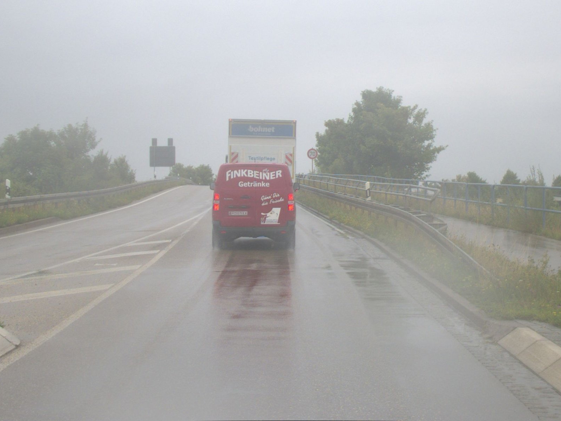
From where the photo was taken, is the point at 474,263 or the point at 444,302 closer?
the point at 444,302

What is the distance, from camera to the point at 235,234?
25464mm

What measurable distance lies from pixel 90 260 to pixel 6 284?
511cm

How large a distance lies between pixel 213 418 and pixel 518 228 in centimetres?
2678

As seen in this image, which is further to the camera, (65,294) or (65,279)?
(65,279)

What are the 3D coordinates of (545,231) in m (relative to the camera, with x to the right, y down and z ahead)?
(6.81, 0.53, 30.78)

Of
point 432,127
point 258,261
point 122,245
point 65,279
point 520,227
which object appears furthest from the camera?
point 432,127

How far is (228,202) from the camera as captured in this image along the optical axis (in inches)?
1006

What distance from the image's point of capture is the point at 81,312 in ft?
48.1

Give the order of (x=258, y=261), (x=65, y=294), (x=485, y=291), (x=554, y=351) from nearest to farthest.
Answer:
(x=554, y=351) < (x=485, y=291) < (x=65, y=294) < (x=258, y=261)

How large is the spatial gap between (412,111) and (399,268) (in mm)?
52858

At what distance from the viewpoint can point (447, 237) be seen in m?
22.3

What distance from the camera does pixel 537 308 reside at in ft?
43.7

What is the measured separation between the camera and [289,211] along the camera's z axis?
2562cm

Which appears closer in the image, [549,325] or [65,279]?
[549,325]

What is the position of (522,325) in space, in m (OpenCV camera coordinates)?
(2.55, 1.19, 12.59)

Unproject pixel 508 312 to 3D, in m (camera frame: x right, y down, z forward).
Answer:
(2.56, 1.13, 13.48)

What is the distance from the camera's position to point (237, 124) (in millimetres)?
44450

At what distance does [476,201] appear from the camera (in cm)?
4011

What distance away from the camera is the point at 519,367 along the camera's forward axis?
10.3 meters

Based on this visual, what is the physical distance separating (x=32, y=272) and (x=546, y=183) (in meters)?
15.5

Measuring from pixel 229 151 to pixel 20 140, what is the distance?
899 inches

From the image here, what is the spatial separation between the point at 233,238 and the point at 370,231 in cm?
887
